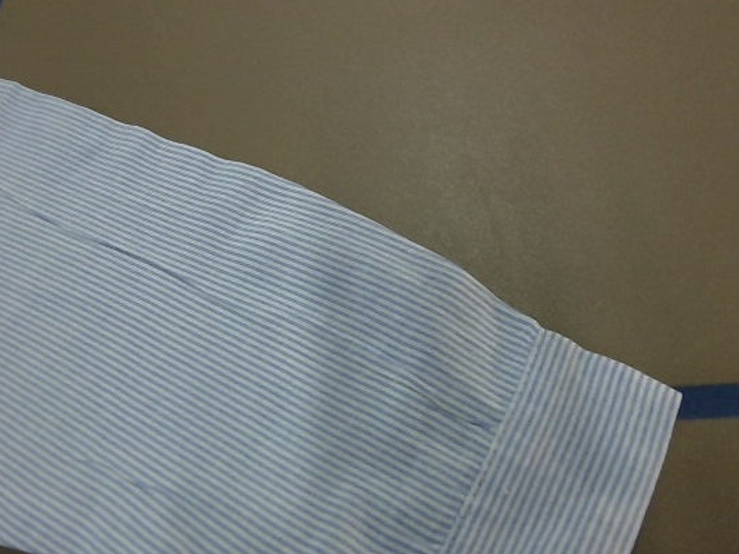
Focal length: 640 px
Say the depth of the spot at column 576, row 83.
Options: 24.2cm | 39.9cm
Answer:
24.2cm
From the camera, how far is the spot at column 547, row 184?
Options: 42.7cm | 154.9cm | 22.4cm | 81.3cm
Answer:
22.4cm
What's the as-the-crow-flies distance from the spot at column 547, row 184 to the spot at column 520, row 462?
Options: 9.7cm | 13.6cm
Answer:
9.7cm
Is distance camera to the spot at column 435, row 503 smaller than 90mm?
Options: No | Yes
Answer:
No
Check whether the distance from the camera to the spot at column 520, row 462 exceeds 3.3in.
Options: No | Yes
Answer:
Yes
